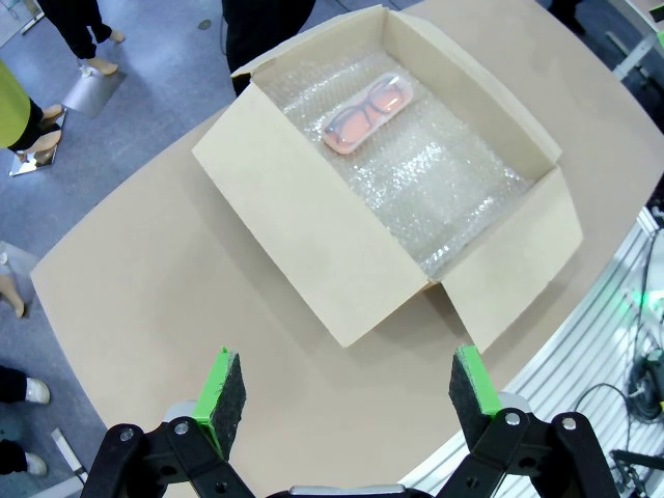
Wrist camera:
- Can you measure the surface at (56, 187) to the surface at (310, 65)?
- 165.7 centimetres
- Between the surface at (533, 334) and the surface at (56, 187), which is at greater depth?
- the surface at (56, 187)
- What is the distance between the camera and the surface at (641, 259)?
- 67.5 centimetres
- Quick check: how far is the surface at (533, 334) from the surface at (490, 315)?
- 13.0 centimetres
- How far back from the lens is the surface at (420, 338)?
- 48.5 centimetres
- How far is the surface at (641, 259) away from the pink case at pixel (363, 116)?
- 73.6 centimetres
